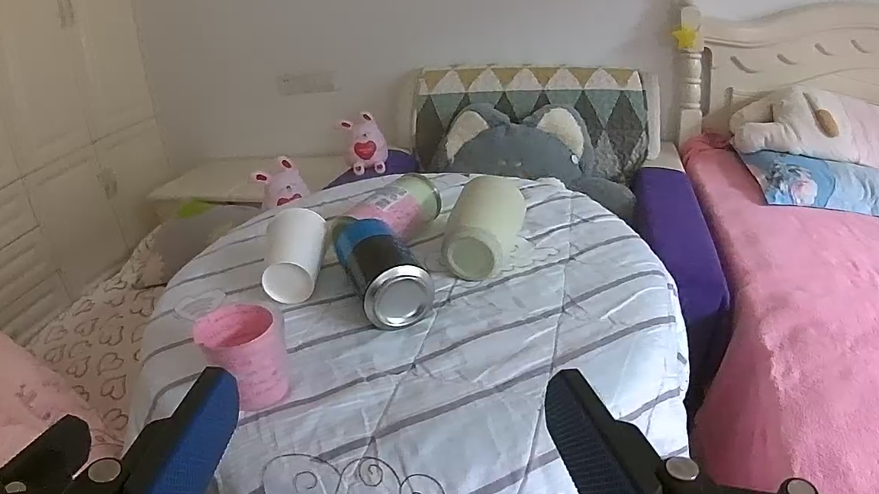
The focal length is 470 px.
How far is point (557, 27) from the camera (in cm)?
123.1
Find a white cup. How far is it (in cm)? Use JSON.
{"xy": [294, 253], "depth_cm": 45.7}
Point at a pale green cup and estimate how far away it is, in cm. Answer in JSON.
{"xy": [484, 228], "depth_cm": 44.1}
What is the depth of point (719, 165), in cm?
100.1
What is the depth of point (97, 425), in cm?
69.7
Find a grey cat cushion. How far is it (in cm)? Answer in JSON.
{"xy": [513, 142], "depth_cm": 111.6}
